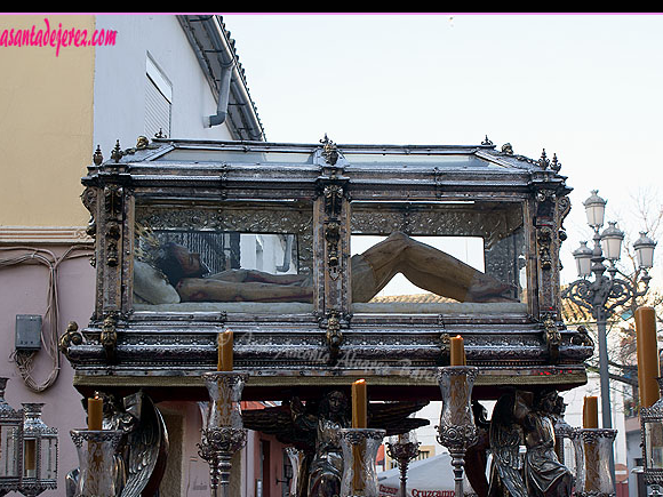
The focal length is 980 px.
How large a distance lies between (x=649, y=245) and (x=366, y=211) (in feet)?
20.5

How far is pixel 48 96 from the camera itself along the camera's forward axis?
10256 millimetres

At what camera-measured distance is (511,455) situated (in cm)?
636

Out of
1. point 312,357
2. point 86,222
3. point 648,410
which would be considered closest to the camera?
point 648,410

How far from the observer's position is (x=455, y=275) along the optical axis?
6781mm

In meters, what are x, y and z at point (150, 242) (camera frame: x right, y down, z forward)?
(-1.20, -0.04, 6.53)

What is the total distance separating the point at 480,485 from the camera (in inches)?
268

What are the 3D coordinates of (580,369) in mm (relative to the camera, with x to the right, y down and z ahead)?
(1589, 774, 6278)

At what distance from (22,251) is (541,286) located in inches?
229

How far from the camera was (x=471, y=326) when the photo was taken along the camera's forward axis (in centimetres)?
639

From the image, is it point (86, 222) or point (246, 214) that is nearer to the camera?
point (246, 214)

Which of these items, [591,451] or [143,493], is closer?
[591,451]

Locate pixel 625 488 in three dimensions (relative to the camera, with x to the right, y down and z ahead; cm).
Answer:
(610, 498, 2032)

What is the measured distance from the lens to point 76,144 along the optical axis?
402 inches

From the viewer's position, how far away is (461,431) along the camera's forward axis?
5048 mm

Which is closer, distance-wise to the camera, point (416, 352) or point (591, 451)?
point (591, 451)

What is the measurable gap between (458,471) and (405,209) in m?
2.44

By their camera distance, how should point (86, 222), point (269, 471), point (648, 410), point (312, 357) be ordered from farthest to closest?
point (269, 471) > point (86, 222) > point (312, 357) > point (648, 410)

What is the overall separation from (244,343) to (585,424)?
7.13 ft

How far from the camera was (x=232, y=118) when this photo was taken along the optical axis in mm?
16674

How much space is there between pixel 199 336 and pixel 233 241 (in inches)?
33.0

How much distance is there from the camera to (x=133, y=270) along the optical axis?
6.37m

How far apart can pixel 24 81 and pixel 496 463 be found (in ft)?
21.6
